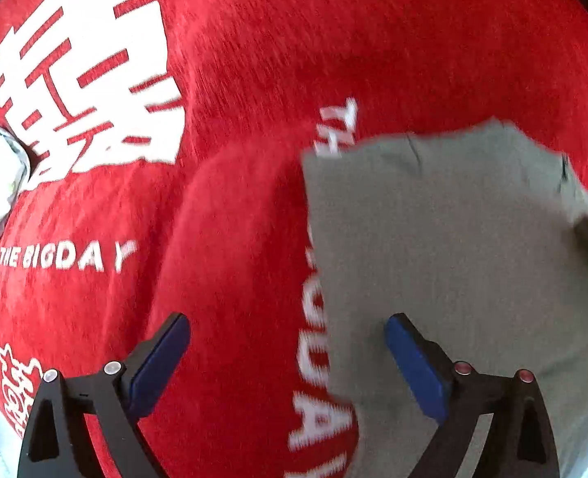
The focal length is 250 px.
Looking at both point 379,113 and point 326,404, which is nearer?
point 326,404

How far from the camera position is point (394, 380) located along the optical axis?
10.8 cm

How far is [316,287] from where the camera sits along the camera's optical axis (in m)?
0.143

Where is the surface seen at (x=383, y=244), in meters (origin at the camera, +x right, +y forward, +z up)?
(0.052, 0.141, -0.003)

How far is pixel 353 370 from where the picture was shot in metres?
0.116

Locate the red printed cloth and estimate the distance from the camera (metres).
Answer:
(224, 210), 0.187 metres

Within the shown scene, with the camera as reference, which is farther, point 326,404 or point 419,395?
point 326,404

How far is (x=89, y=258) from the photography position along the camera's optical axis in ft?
0.605

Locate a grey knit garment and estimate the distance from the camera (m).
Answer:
(449,251), 0.128 m

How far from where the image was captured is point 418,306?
0.119m

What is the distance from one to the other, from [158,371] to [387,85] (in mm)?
246

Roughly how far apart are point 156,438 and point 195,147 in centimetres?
26.7

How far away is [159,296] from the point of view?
0.552ft

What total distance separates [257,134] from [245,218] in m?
0.097

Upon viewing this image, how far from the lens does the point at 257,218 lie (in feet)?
0.564

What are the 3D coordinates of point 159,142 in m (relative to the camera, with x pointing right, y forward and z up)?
(-0.150, 0.242, 0.110)

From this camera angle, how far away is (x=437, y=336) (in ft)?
0.355

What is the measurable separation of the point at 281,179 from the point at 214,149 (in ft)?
0.325

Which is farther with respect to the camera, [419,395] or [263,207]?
[263,207]
